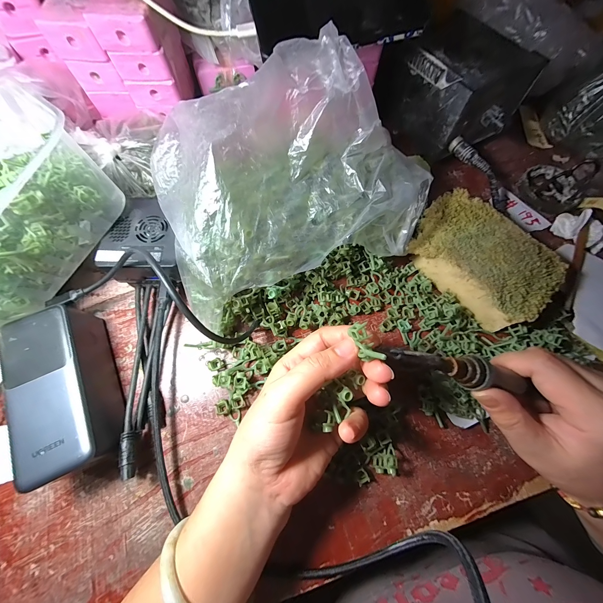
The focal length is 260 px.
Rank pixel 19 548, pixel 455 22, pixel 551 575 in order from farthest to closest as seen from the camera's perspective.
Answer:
pixel 455 22
pixel 19 548
pixel 551 575

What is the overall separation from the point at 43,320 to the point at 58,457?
108mm

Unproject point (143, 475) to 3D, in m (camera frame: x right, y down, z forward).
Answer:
(-0.135, 0.149, 0.222)

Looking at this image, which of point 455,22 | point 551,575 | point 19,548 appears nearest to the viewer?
point 551,575

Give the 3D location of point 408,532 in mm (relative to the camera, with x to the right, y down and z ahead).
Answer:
(89, 192, 216)

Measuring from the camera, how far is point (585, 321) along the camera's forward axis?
274 millimetres

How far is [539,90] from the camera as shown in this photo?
1.163 ft

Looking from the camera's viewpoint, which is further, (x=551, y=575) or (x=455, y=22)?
(x=455, y=22)

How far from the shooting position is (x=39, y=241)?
207 mm

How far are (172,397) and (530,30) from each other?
1.854 feet

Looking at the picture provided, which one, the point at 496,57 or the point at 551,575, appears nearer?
the point at 551,575

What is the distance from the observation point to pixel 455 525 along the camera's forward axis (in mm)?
218

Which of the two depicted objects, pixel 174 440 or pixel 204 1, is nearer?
pixel 174 440

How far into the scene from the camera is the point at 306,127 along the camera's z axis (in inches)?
8.19

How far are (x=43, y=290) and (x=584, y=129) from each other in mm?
640

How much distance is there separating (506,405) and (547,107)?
17.11 inches

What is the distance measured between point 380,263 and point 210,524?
0.248 m

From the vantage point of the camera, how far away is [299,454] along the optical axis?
177 mm

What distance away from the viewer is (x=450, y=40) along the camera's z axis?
285 millimetres

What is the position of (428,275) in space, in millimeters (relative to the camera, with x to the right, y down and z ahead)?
(138, -28, 283)

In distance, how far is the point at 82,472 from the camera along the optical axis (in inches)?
8.69

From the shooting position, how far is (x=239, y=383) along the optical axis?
0.774 ft

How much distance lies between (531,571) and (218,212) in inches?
13.00
